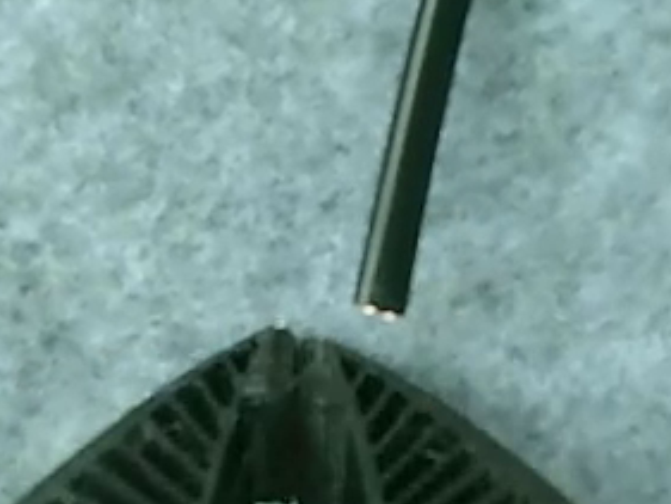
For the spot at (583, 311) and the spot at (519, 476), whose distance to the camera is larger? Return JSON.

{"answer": "spot at (583, 311)"}

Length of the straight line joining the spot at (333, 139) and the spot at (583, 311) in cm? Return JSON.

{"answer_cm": 3.5}

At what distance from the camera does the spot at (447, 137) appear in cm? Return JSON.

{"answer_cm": 12.1}

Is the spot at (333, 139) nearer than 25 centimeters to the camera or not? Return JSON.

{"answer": true}

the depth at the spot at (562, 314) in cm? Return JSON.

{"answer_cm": 12.4}

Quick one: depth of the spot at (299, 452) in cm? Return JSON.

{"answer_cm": 11.7}

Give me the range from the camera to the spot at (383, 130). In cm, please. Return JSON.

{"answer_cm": 12.1}

